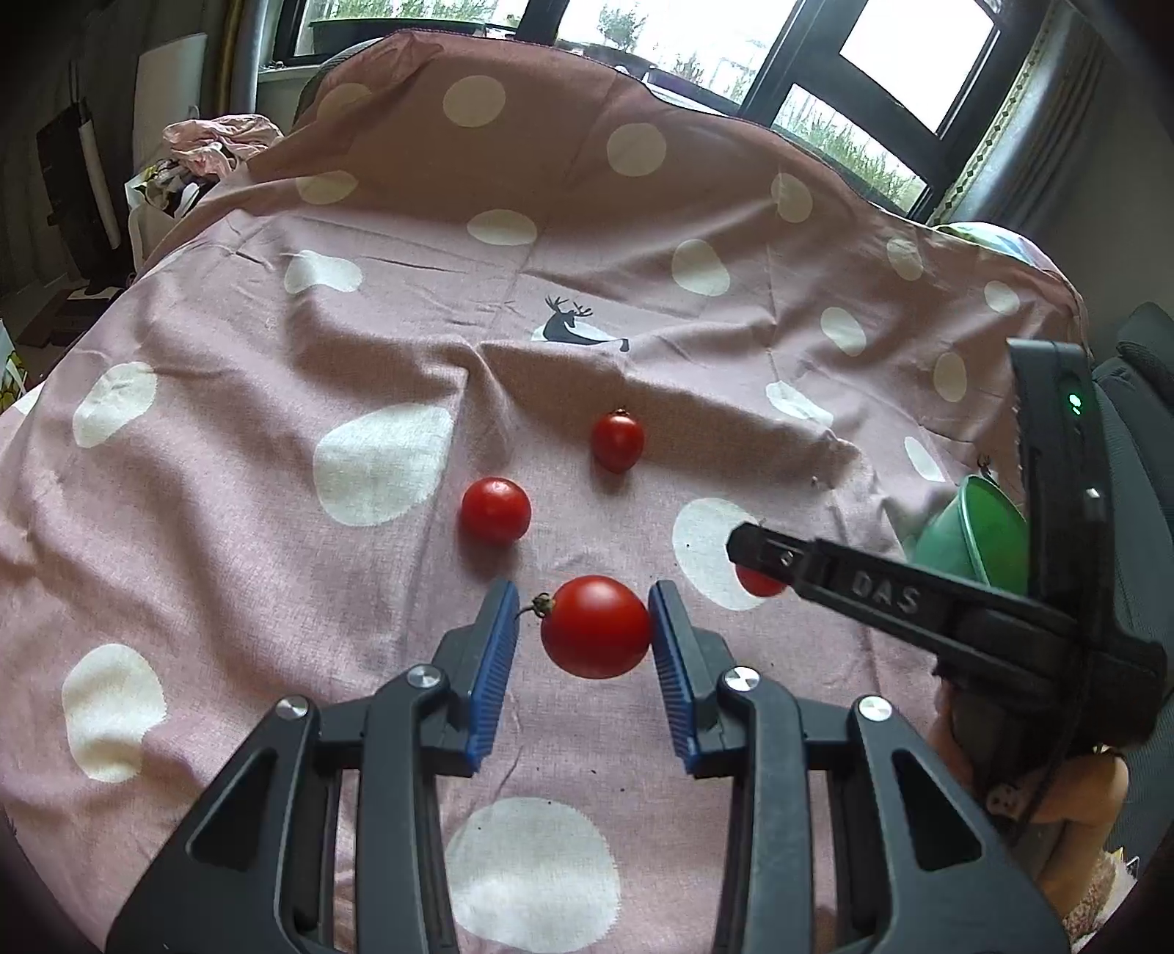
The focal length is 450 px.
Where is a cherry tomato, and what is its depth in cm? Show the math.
Location: (495, 508)
Endpoints: (462, 499), (530, 521)
Apparent size = √((530 − 462)² + (521 − 499)²) = 71 px
Actual size ≈ 3.0 cm
Distance = focal length × actual size ÷ apparent size = 450 × 3.0 ÷ 71 = 19.0 cm
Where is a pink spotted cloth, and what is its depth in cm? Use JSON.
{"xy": [491, 246], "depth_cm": 35.0}
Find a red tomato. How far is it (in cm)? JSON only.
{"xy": [596, 627], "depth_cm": 10.3}
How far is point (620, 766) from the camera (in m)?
0.152
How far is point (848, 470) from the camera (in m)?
0.283
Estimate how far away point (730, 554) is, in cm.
18.0
